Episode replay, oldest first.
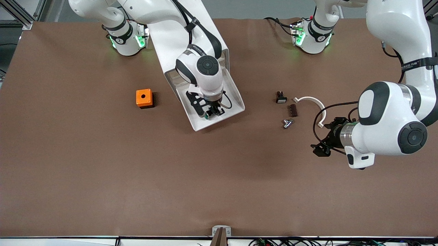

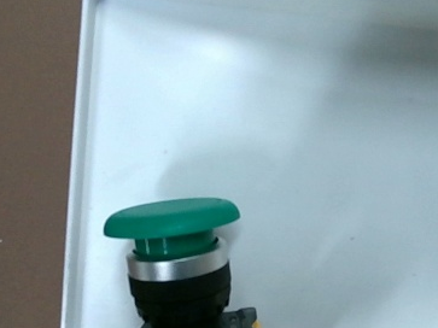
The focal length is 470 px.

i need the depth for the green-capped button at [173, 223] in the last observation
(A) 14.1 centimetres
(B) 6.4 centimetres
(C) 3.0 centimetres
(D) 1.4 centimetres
A
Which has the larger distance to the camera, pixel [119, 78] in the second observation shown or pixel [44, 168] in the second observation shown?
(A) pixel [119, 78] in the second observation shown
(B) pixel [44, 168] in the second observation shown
B
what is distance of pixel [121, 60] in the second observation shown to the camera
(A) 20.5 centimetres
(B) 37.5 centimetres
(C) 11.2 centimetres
A
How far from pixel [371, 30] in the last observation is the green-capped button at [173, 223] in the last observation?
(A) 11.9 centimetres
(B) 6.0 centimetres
A
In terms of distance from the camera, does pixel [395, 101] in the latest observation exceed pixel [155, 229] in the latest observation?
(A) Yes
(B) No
A
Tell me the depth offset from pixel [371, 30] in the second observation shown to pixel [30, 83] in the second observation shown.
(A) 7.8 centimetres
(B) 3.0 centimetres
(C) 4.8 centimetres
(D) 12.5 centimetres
C
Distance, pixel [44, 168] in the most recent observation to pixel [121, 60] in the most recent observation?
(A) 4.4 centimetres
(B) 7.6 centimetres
B
